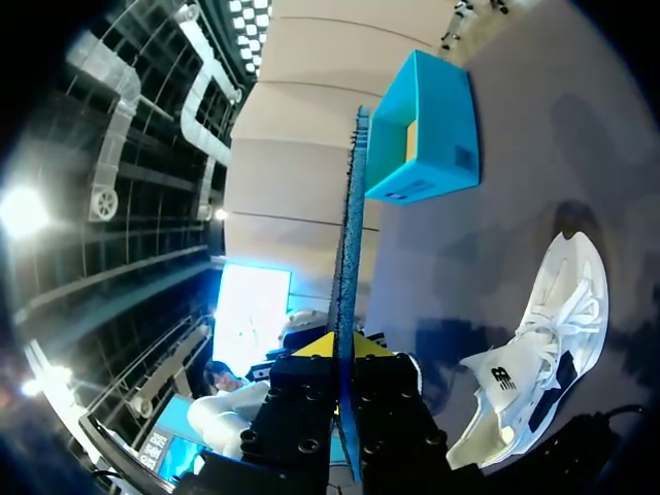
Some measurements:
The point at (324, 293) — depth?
It's roughly 206.1 centimetres from the lens.

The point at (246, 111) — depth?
It's roughly 151.0 centimetres from the lens.

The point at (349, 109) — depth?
It's roughly 169.1 centimetres from the lens.

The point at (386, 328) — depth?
It's roughly 70.7 centimetres from the lens.

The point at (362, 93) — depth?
It's roughly 175.5 centimetres from the lens.

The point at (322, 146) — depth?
It's roughly 163.7 centimetres from the lens.

